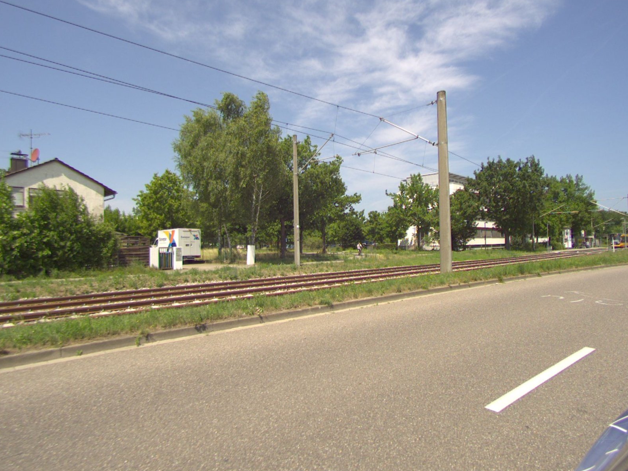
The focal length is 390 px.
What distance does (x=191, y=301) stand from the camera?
11.6 m

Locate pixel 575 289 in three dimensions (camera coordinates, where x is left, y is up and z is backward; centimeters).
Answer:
(-708, -142, -1076)

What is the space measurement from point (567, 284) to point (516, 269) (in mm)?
1881

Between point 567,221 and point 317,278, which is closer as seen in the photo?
point 317,278

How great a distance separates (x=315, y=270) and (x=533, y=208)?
4832cm

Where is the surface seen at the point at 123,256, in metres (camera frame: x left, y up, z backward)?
(10.84, -1.12, -22.09)

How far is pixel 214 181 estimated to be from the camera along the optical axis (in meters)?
28.1

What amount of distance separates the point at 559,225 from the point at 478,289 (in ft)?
222

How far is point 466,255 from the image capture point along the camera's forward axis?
38508 millimetres

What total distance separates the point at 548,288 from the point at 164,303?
10714 mm

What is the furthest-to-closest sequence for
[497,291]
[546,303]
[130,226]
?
[130,226] > [497,291] > [546,303]

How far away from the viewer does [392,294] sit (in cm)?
903

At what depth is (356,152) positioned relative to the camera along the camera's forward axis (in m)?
18.9

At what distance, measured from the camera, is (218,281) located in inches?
663

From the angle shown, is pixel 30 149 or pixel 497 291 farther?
pixel 30 149

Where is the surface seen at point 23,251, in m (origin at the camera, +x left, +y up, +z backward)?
(13.26, -0.69, -17.63)

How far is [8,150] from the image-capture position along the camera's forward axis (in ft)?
98.3

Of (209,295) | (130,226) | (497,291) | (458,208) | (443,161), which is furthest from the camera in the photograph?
(130,226)

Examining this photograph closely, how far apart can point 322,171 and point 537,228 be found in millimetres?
43723

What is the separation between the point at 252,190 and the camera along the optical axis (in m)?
30.2

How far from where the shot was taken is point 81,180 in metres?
27.2

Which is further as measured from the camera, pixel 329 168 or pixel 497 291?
pixel 329 168

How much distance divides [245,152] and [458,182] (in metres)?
51.9
